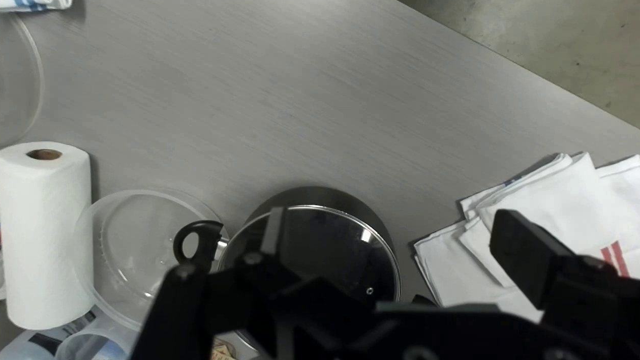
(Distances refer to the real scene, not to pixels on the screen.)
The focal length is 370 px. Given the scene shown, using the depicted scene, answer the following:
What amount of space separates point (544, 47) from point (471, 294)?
1121mm

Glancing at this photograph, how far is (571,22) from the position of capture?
1.283 metres

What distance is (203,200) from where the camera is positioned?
1.955 ft

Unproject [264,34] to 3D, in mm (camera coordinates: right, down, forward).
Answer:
(-76, -196, 504)

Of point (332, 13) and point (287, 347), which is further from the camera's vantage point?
point (332, 13)

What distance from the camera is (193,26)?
510mm

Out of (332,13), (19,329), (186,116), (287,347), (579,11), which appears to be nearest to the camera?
(287,347)

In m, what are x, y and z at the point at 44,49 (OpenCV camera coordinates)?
(-0.401, -0.190, 0.543)

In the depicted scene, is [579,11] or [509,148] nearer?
[509,148]

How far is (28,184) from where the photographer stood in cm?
49.9

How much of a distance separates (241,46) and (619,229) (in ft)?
1.922

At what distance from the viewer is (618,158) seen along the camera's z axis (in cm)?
50.7

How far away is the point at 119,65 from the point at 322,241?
386mm

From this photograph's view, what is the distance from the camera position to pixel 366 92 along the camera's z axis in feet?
1.685

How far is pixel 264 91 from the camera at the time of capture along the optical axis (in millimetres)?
528

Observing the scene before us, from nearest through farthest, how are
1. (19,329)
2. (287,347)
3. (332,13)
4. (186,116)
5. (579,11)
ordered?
1. (287,347)
2. (332,13)
3. (186,116)
4. (19,329)
5. (579,11)

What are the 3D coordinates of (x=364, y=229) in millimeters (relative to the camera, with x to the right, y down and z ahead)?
(55, 61, 461)

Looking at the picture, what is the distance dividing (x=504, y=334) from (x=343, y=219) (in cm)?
37.0

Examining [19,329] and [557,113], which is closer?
[557,113]

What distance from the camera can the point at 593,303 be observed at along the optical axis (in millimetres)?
92

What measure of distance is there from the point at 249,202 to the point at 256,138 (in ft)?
0.345

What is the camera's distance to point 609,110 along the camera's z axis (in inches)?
53.32

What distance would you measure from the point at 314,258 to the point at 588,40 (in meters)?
1.372
